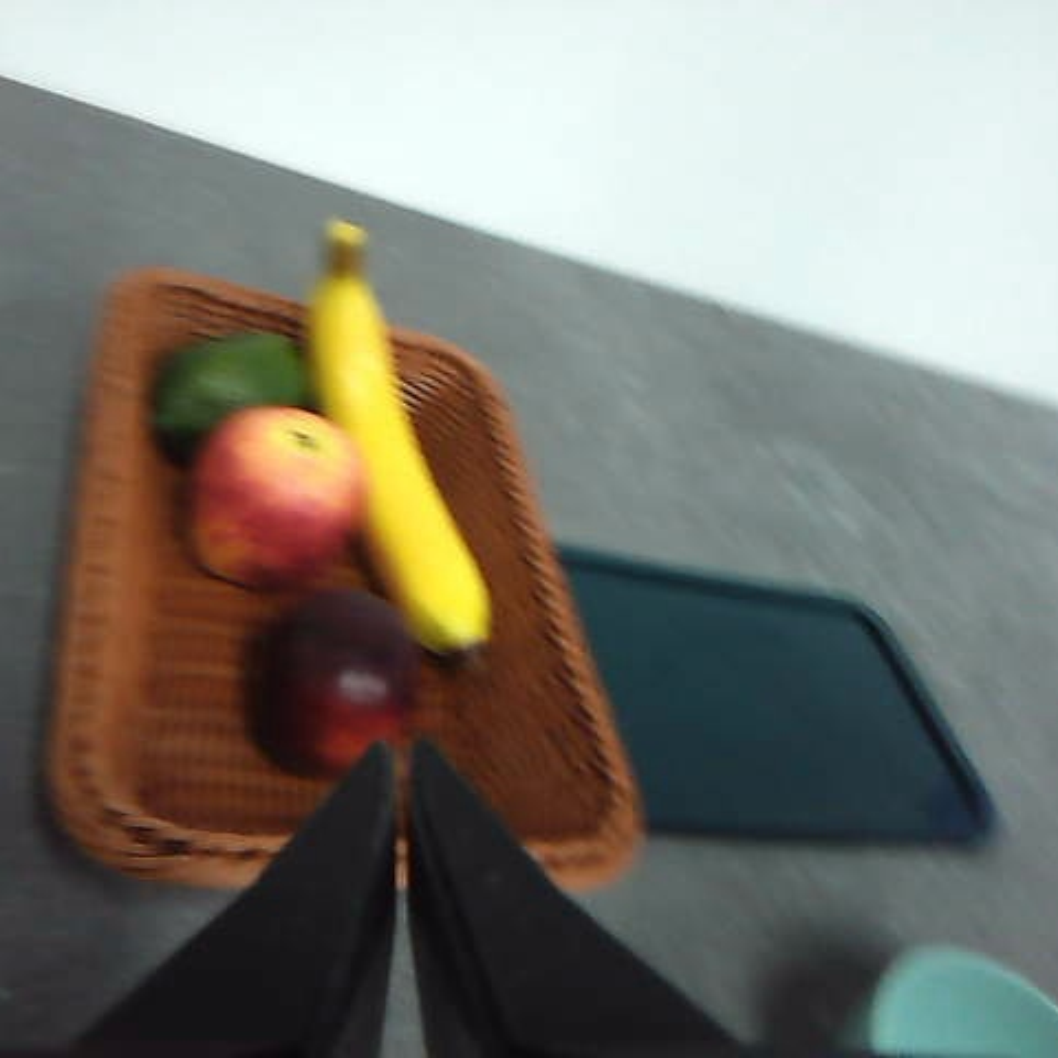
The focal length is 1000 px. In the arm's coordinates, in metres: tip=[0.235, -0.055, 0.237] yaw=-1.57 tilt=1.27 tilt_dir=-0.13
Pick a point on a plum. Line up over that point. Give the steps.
Plum: at (336, 677)
Going straight down, the gripper lands: below the image
Error right in the image: about 0.032 m
Error up in the image: about 0.150 m
Image right, in the arm's axes = (cos(yaw), sin(yaw)) = (cos(-1.57), sin(-1.57)) = (0.001, -1.000)
Image up, in the arm's axes = (-sin(yaw), cos(yaw)) = (1.000, 0.001)
Move = error right * image right + error up * image up = 0.032 * (0.001, -1.000) + 0.150 * (1.000, 0.001) = (0.150, -0.032) m
Goal = tip + move = (0.235, -0.055) + (0.150, -0.032) = (0.385, -0.087) m
Length of the move = sqrt(0.150^2 + (-0.032)^2) = 0.153 m
Lined up before the move (within 0.02 m)? 0.153 >= 0.02, so no
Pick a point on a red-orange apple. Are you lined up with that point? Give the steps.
Red-orange apple: at (270, 490)
Going straight down, the gripper lands: below the image
Error right in the image: about -0.002 m
Error up in the image: about 0.220 m
Image right, in the arm's axes = (cos(yaw), sin(yaw)) = (cos(-1.57), sin(-1.57)) = (0.001, -1.000)
Image up, in the arm's axes = (-sin(yaw), cos(yaw)) = (1.000, 0.001)
Move = error right * image right + error up * image up = -0.002 * (0.001, -1.000) + 0.220 * (1.000, 0.001) = (0.220, 0.002) m
Goal = tip + move = (0.235, -0.055) + (0.220, 0.002) = (0.455, -0.053) m
Length of the move = sqrt(0.220^2 + 0.002^2) = 0.220 m
Lined up (within 0.02 m)? 0.220 >= 0.02, so no
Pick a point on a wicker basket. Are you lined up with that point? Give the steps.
Wicker basket: at (122, 816)
Going straight down, the gripper lands: below the image
Error right in the image: about -0.024 m
Error up in the image: about 0.085 m
Image right, in the arm's axes = (cos(yaw), sin(yaw)) = (cos(-1.57), sin(-1.57)) = (0.001, -1.000)
Image up, in the arm's axes = (-sin(yaw), cos(yaw)) = (1.000, 0.001)
Move = error right * image right + error up * image up = -0.024 * (0.001, -1.000) + 0.085 * (1.000, 0.001) = (0.085, 0.024) m
Goal = tip + move = (0.235, -0.055) + (0.085, 0.024) = (0.320, -0.031) m
Length of the move = sqrt(0.085^2 + 0.024^2) = 0.088 m
Lined up (within 0.02 m)? 0.088 >= 0.02, so no
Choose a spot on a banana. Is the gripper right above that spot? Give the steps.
Banana: at (391, 450)
Going straight down, the gripper lands: below the image
Error right in the image: about 0.050 m
Error up in the image: about 0.286 m
Image right, in the arm's axes = (cos(yaw), sin(yaw)) = (cos(-1.57), sin(-1.57)) = (0.001, -1.000)
Image up, in the arm's axes = (-sin(yaw), cos(yaw)) = (1.000, 0.001)
Move = error right * image right + error up * image up = 0.050 * (0.001, -1.000) + 0.286 * (1.000, 0.001) = (0.286, -0.050) m
Goal = tip + move = (0.235, -0.055) + (0.286, -0.050) = (0.521, -0.105) m
Length of the move = sqrt(0.286^2 + (-0.050)^2) = 0.290 m
Lined up (within 0.02 m)? 0.290 >= 0.02, so no
